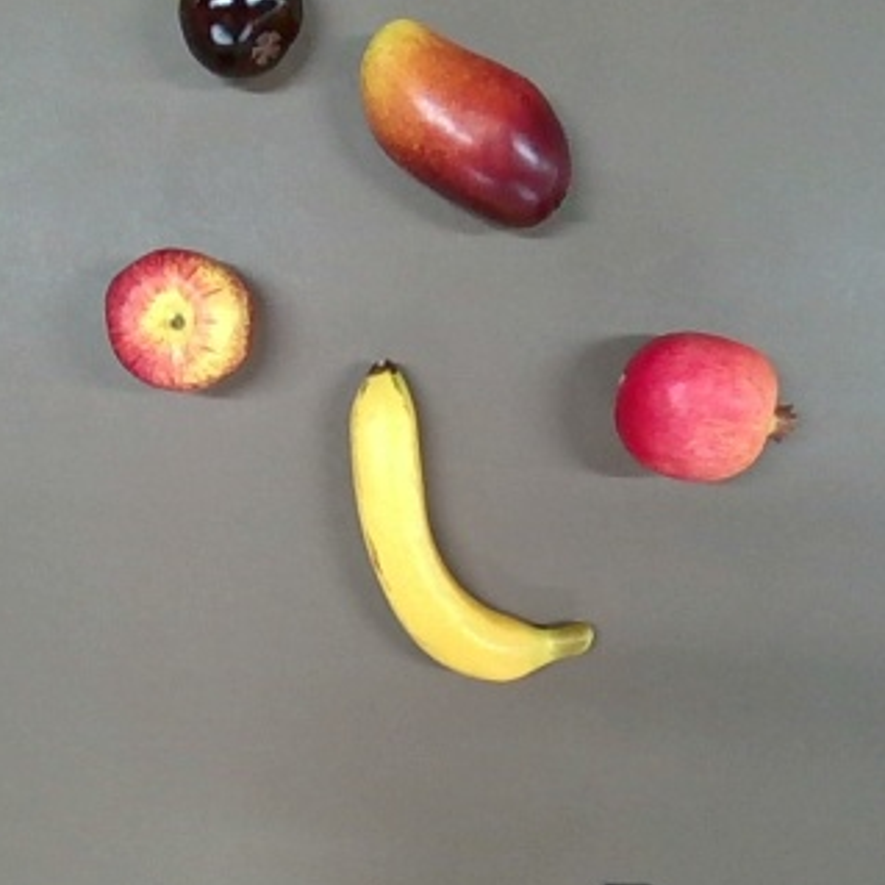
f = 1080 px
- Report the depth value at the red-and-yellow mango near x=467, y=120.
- 20.1in
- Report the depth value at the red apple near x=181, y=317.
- 20.7in
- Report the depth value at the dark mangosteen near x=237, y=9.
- 20.2in
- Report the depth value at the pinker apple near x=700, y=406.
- 20.2in
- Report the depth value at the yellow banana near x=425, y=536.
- 22.5in
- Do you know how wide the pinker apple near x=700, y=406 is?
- 3.7in
